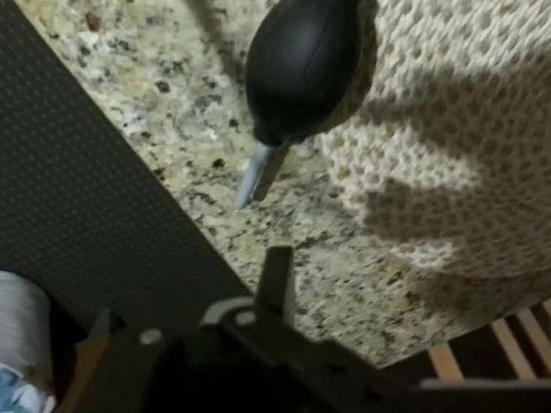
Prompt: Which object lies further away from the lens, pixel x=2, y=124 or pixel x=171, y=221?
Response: Pixel x=171, y=221.

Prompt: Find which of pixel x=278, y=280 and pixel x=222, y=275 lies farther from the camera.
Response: Pixel x=222, y=275.

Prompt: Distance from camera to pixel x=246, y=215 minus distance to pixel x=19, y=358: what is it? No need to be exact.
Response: Approximately -1.1m.

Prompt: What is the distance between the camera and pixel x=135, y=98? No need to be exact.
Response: Approximately 0.3m.

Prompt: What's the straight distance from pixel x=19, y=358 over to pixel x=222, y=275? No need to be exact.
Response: Approximately 0.6m.

